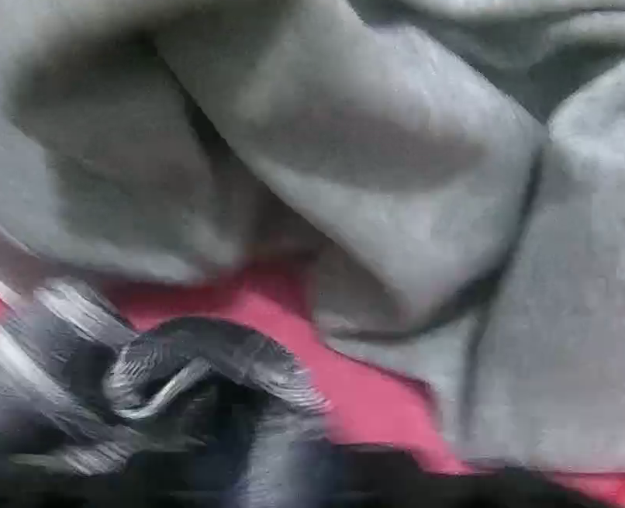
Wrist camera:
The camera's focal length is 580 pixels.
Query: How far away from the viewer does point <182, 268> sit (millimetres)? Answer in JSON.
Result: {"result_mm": 171}
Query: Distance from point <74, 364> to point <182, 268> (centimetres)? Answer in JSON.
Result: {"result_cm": 5.8}
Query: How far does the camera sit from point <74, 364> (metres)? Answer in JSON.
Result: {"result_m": 0.119}
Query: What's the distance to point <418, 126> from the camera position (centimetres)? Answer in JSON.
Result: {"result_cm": 12.8}
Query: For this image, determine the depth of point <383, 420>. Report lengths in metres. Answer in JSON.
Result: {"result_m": 0.158}
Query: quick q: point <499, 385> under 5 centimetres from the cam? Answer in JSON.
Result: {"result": false}
